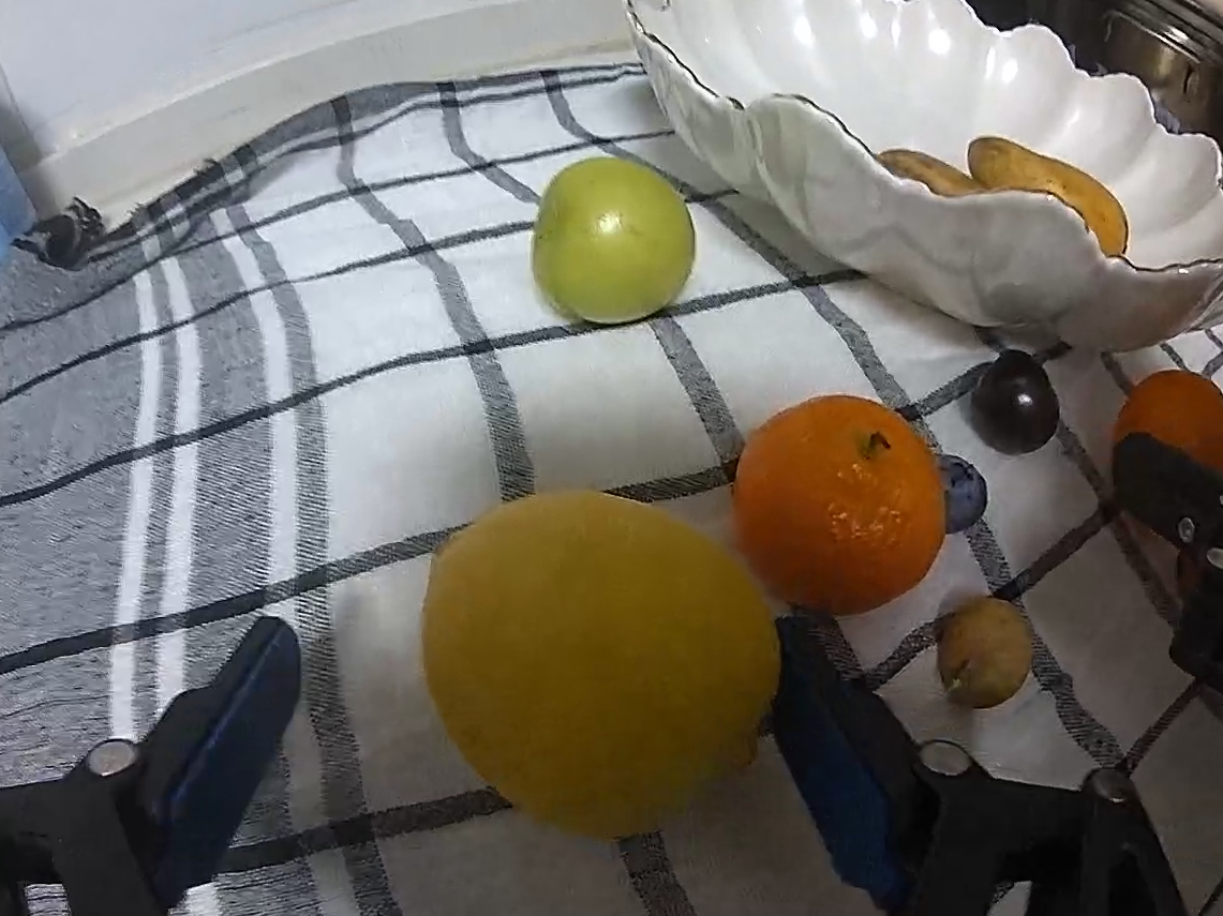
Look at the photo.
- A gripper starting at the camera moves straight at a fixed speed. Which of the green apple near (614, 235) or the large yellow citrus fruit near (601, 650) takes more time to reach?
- The green apple
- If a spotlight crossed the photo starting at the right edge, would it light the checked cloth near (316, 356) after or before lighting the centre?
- After
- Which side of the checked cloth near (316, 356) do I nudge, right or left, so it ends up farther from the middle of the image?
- Right
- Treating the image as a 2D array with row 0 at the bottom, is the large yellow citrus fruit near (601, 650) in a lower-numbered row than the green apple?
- Yes
